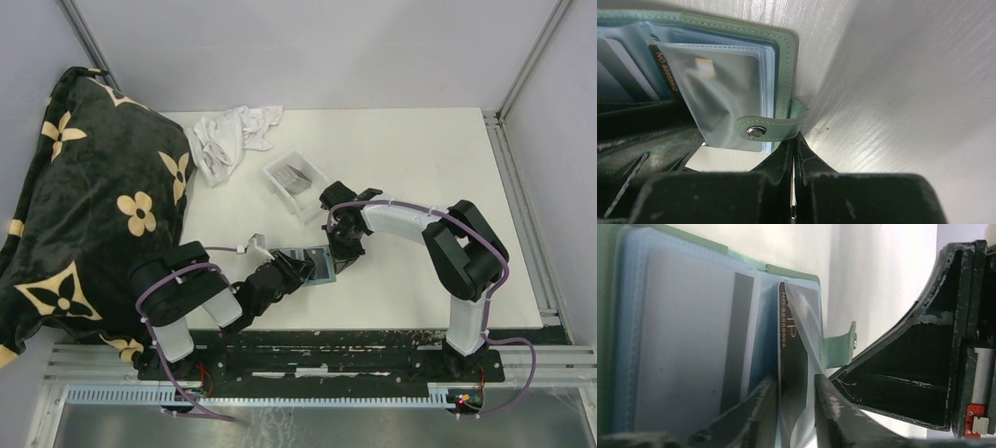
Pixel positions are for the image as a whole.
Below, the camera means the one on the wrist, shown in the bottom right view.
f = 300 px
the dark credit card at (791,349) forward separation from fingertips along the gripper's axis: 0.9 centimetres
